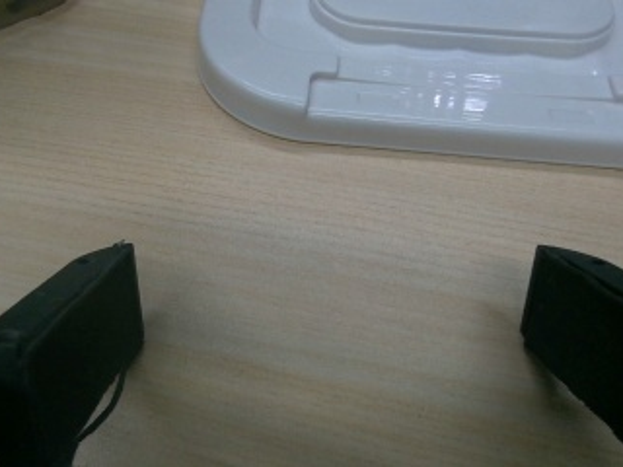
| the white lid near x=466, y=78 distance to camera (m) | 0.125 |
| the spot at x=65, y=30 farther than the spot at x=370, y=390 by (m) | 0.052 |
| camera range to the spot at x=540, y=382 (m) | 0.095 |
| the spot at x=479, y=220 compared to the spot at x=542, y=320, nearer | spot at x=542, y=320 |
